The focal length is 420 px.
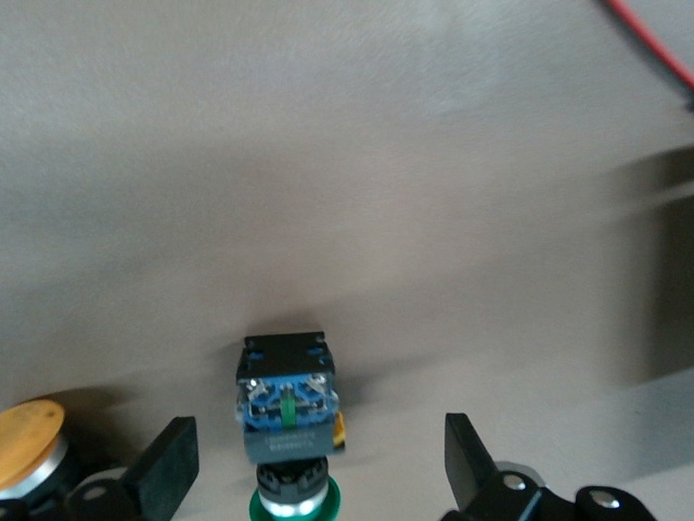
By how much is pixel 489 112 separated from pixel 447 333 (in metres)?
0.091

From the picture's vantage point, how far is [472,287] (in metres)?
0.176

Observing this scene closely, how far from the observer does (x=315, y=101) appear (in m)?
0.140

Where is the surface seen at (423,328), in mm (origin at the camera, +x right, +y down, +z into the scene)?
(31, 27, 180)

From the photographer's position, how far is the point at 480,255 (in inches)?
6.75

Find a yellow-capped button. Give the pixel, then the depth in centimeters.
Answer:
(30, 443), 14.5 centimeters

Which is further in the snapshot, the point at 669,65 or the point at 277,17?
the point at 669,65

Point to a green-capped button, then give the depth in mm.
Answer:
(286, 423), 155 mm

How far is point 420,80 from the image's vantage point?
0.468 feet

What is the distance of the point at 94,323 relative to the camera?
156mm

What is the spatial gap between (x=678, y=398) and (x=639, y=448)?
3.5 centimetres

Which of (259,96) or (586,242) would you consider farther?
(586,242)

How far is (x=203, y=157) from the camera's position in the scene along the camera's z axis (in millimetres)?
141

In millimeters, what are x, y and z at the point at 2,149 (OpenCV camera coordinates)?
(-109, -36, 131)

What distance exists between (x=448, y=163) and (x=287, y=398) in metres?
0.104

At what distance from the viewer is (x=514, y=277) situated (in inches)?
6.99

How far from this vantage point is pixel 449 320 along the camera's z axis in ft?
0.592

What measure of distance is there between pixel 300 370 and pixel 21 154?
0.375ft

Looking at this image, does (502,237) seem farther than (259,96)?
Yes
